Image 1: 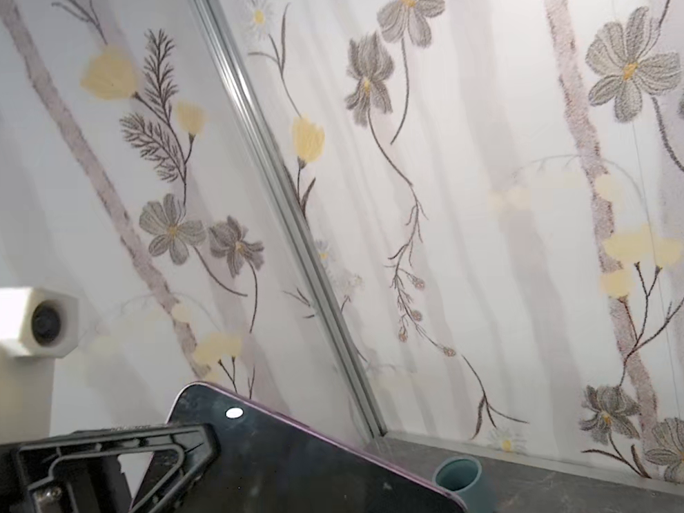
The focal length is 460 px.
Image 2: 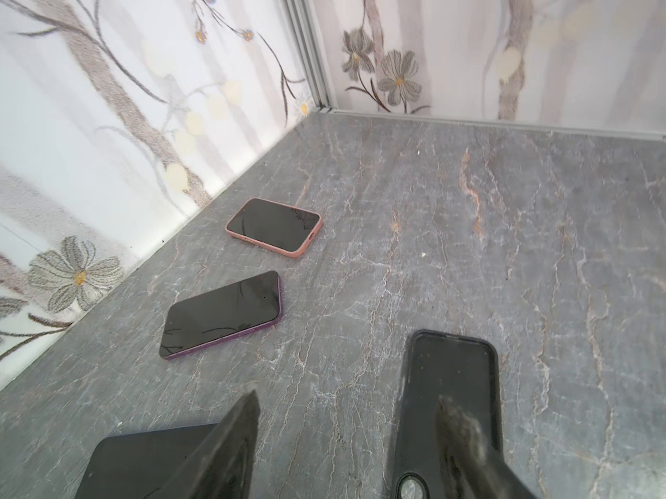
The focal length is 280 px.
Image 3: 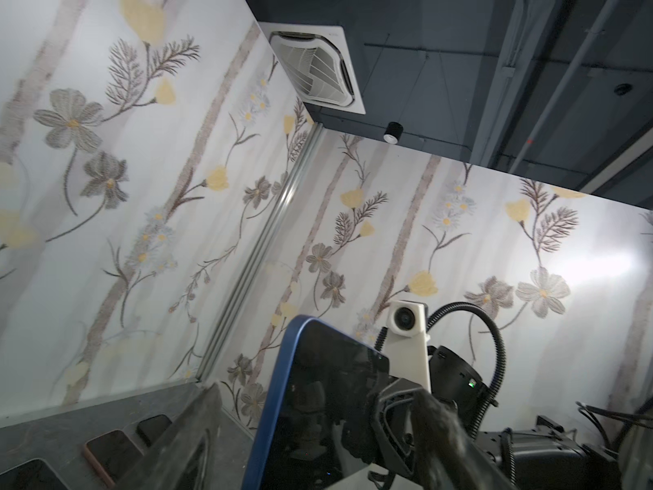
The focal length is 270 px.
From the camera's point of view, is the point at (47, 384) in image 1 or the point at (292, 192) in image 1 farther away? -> The point at (292, 192) in image 1, it's more distant.
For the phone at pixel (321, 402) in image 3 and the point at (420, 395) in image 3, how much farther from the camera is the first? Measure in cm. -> The phone at pixel (321, 402) in image 3 is 3.7cm farther back.
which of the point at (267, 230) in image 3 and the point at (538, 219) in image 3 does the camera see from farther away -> The point at (267, 230) in image 3 is farther.
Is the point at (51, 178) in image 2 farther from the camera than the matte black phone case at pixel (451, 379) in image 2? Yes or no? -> yes
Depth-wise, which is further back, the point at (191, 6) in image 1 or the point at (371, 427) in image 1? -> That would be the point at (371, 427) in image 1.
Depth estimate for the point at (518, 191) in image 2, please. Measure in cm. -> The point at (518, 191) in image 2 sits about 34.9cm away.
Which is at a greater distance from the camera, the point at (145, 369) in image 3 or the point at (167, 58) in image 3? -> That would be the point at (145, 369) in image 3.
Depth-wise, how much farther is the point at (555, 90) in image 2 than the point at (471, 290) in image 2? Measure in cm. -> Around 15.9cm deeper.
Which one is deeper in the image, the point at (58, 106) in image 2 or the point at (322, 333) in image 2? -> The point at (58, 106) in image 2, by depth.
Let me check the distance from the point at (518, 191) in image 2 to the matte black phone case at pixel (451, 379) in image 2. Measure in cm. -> They're about 24.8cm apart.
